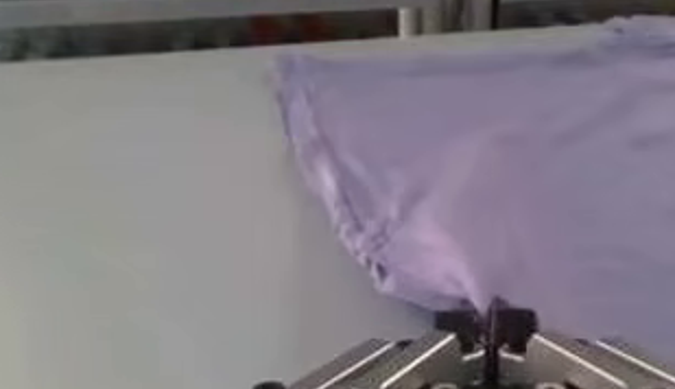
Which is the more faraway one, the surface at x=97, y=116 or the surface at x=16, y=38? surface at x=16, y=38
The surface at x=40, y=175 is how far from the camera? I need it in cm. Leave out the unit. 44.2
checking depth order, the surface at x=138, y=267 or the surface at x=199, y=342 nearer the camera? surface at x=199, y=342
how far is it the surface at x=138, y=267 to the surface at x=560, y=5
I need it in cm. Leave out the unit. 125.0
Is the surface at x=134, y=114 located more distant from the camera compared to the surface at x=560, y=5? no
